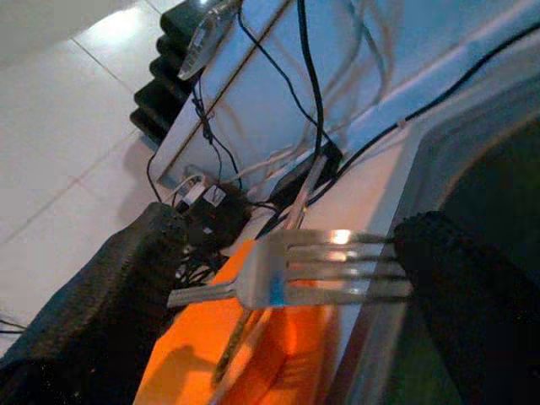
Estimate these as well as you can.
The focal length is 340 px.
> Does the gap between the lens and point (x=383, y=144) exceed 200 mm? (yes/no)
yes
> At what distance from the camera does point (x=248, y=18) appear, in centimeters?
~39.6 cm
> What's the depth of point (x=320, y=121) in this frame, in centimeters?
~39.6 cm
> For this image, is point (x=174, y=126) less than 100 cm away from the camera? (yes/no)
yes
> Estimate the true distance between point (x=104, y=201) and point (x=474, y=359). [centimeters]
~82.3 cm
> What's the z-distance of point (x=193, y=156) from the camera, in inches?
~28.0 in
